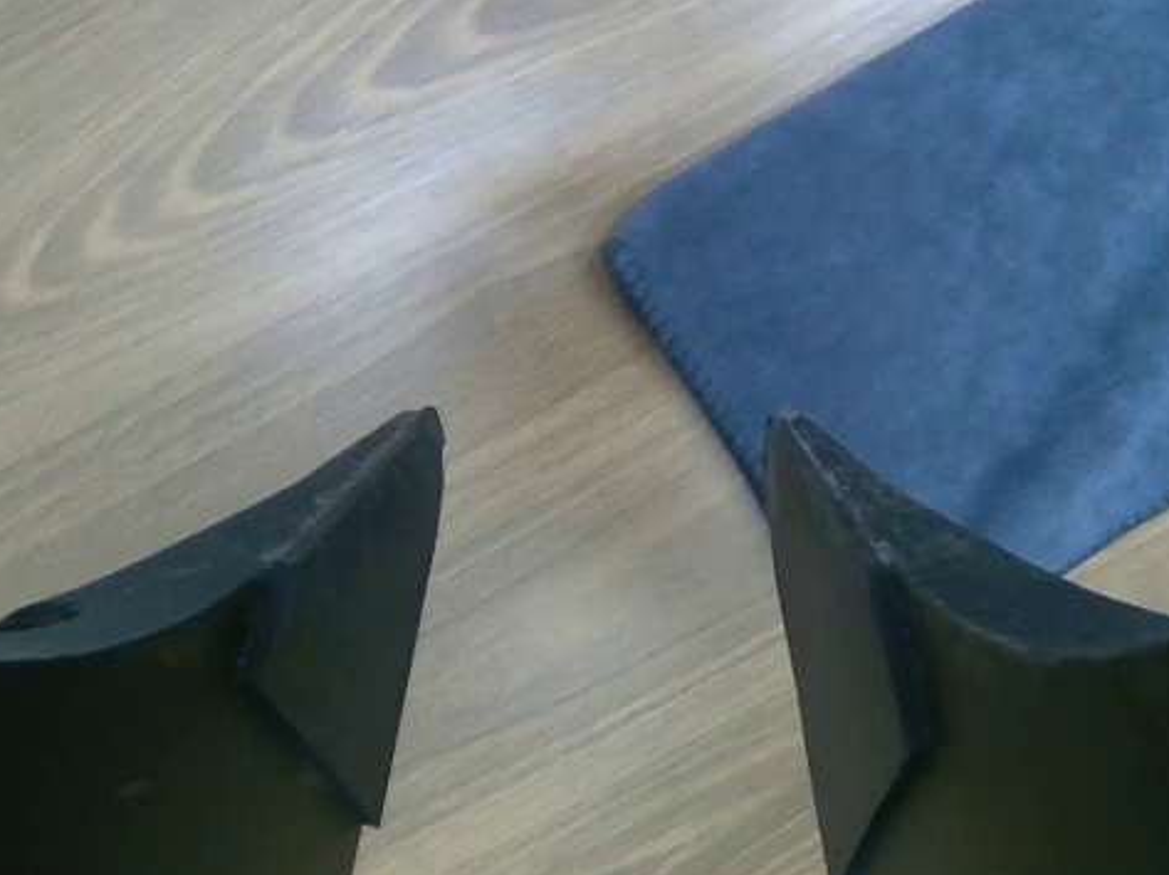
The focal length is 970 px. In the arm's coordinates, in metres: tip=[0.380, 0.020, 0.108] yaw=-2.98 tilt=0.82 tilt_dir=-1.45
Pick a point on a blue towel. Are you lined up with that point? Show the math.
Blue towel: at (1086, 243)
Going straight down, the gripper lands at: (598, 365)
Gap right in the image ≈ 0.124 m
Gap up in the image ≈ 0.031 m
Image right, in the arm's axes = (cos(yaw), sin(yaw)) = (cos(-2.98), sin(-2.98)) = (-0.987, -0.161)
Image up, in the arm's axes = (-sin(yaw), cos(yaw)) = (0.161, -0.987)
Move = gap right × image right + gap up × image up = 0.124 × (-0.987, -0.161) + 0.031 × (0.161, -0.987) = (-0.117, -0.051) m
Target = tip + move = (0.380, 0.020) + (-0.117, -0.051) = (0.263, -0.031) m
Distance to move = √((-0.117)² + (-0.051)²) = 0.128 m
Lined up (within 0.02 m)? 0.128 ≥ 0.02, so no
